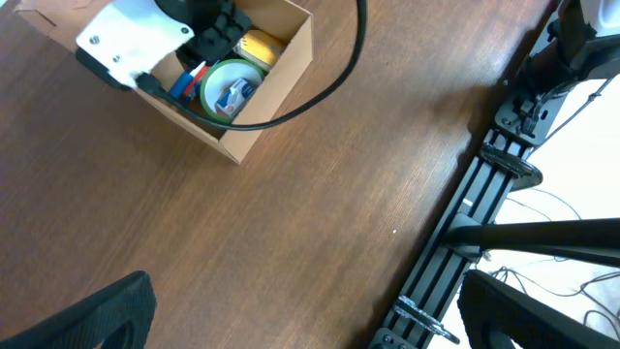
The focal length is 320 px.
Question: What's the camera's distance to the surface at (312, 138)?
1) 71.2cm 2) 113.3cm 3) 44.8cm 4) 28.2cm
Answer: 3

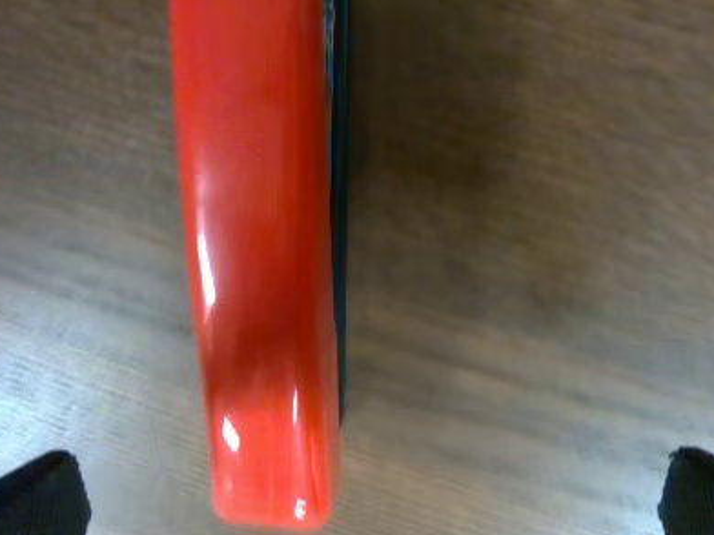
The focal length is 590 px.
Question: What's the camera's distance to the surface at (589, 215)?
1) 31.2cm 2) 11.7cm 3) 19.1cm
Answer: 2

